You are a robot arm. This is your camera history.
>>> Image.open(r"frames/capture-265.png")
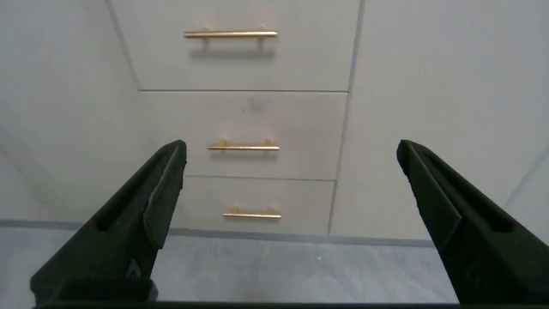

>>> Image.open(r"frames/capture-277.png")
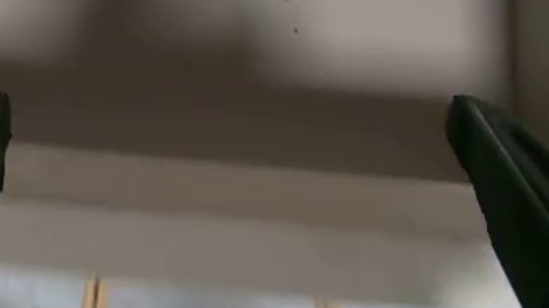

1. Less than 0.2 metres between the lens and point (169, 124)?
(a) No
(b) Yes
a
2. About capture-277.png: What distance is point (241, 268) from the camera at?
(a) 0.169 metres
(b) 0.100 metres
a
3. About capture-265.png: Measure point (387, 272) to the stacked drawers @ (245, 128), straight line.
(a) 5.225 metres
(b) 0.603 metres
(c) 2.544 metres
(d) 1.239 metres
b
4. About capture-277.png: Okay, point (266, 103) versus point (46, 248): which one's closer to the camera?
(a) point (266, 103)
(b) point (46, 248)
b
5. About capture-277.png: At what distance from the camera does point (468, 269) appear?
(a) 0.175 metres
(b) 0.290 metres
a
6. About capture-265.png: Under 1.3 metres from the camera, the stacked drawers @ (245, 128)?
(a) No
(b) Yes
b
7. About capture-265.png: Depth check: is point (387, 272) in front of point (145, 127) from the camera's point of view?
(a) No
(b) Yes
a
